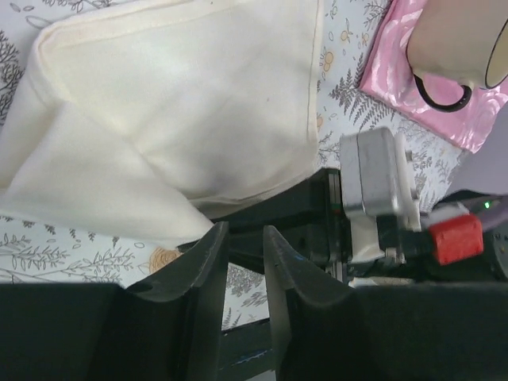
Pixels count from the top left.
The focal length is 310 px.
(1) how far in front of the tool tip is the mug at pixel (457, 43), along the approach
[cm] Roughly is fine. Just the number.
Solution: 22
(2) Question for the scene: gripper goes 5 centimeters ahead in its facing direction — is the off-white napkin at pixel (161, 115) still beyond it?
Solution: yep
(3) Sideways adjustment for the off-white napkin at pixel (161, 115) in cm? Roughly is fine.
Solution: left by 6
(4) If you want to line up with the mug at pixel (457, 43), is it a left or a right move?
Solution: right
